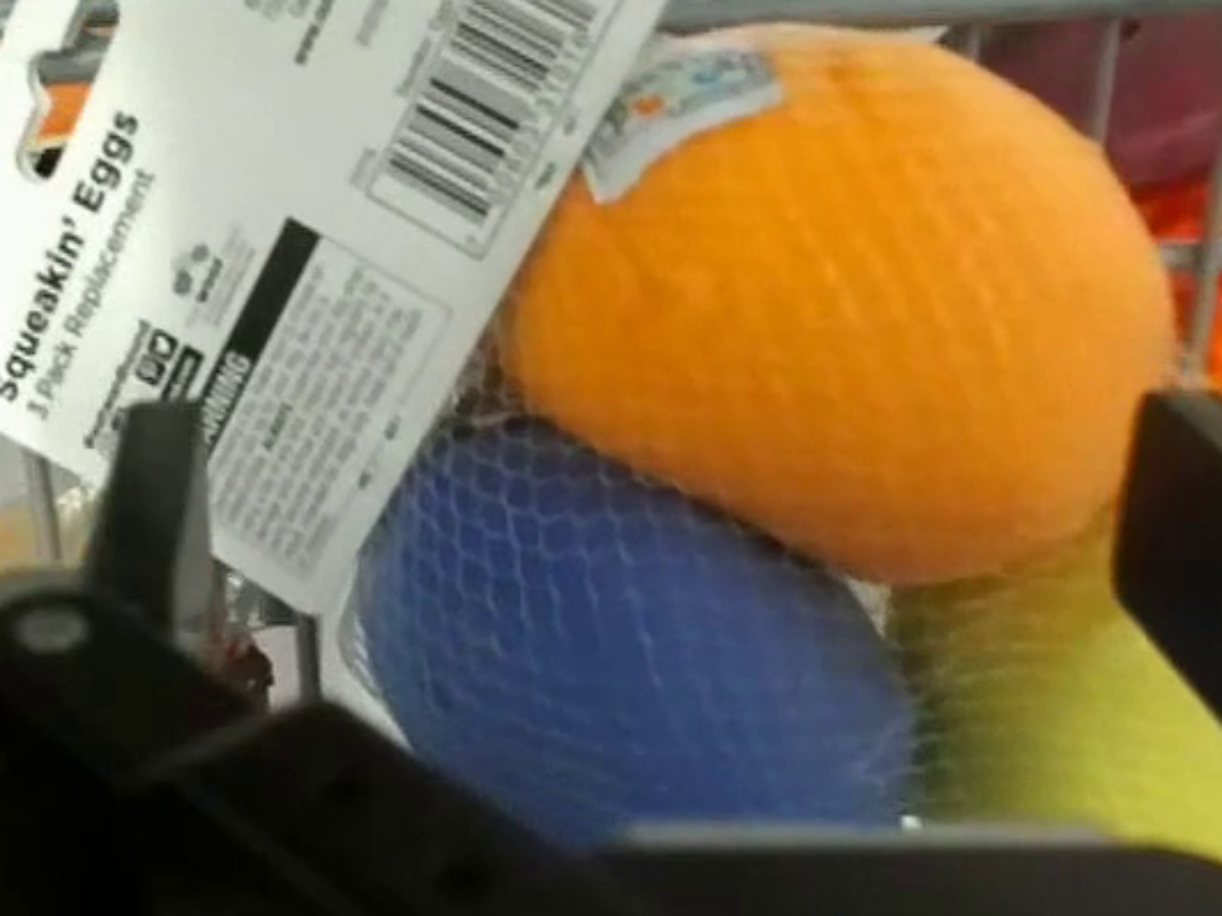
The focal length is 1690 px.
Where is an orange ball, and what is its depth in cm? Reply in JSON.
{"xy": [848, 321], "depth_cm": 19.5}
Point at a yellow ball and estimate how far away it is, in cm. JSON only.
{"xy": [1073, 735], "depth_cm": 21.9}
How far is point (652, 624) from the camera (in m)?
0.21
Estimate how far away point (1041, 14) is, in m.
0.24
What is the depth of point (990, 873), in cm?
9.4
